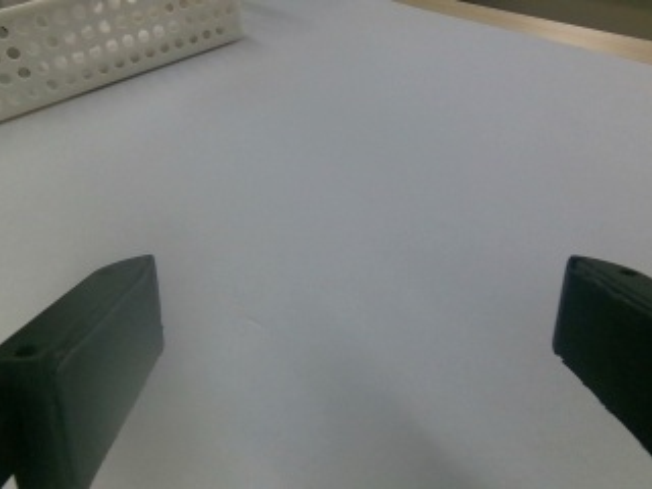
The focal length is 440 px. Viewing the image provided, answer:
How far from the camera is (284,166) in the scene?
0.269m

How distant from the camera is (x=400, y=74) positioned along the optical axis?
34.4 cm

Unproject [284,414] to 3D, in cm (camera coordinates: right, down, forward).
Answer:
(-1.5, 6.2, 16.0)

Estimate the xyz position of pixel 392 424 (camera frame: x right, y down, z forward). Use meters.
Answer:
(0.023, 0.062, 0.153)

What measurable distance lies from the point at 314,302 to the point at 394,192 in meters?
0.083

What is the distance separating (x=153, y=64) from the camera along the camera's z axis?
1.273ft

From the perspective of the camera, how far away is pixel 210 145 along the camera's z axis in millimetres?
294

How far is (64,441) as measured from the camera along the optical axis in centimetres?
6.1

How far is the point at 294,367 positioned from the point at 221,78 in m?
0.282

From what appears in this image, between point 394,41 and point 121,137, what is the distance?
0.801ft

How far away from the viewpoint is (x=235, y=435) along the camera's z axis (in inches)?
6.12

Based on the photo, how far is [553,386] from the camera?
158mm

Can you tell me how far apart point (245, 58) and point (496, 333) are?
331mm

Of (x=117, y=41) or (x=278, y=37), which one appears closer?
(x=117, y=41)

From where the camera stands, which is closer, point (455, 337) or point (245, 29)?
point (455, 337)

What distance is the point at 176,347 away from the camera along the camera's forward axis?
0.183m

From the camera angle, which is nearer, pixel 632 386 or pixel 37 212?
pixel 632 386

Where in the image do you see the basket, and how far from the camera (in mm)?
(78, 47), 342 mm
